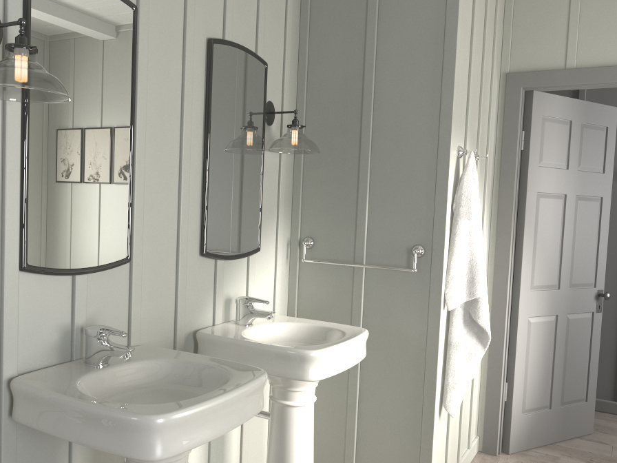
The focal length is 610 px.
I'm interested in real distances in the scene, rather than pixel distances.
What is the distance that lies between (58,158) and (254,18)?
123 cm

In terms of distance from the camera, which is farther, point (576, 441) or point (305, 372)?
point (576, 441)

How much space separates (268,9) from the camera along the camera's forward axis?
2703mm

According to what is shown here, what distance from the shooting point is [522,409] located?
3632 millimetres

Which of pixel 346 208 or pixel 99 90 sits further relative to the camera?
pixel 346 208

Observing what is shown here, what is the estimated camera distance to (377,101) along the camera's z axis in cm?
280

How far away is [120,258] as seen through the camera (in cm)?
195

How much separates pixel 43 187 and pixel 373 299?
1.61 m

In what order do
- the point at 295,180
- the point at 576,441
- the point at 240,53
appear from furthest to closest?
the point at 576,441 → the point at 295,180 → the point at 240,53

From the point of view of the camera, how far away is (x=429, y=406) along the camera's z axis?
270cm

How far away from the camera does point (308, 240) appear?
295 centimetres

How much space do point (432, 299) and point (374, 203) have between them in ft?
1.66

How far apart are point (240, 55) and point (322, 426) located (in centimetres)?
176

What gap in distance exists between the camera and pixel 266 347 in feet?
7.04

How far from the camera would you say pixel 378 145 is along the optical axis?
280 centimetres

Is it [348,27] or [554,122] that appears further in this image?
[554,122]

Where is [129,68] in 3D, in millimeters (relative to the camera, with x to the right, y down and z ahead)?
(-573, -523, 1943)

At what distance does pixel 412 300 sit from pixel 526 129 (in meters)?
1.42

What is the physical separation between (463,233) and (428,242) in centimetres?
16

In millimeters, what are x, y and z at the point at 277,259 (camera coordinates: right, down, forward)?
(-149, 132, 2872)

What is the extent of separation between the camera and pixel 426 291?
2706 mm

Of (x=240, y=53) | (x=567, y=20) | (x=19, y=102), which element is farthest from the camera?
(x=567, y=20)

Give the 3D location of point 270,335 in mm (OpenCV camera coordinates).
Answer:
(-159, 437, 2554)
